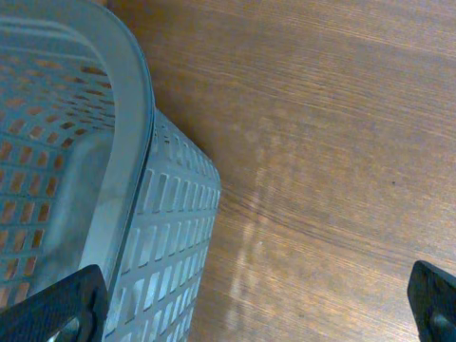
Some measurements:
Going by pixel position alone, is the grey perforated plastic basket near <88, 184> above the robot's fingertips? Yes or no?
yes
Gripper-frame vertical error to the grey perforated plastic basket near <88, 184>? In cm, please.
down: 13.6
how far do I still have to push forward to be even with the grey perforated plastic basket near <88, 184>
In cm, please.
31.1
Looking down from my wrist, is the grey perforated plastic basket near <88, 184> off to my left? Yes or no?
yes
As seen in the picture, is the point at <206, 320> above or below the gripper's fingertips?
below
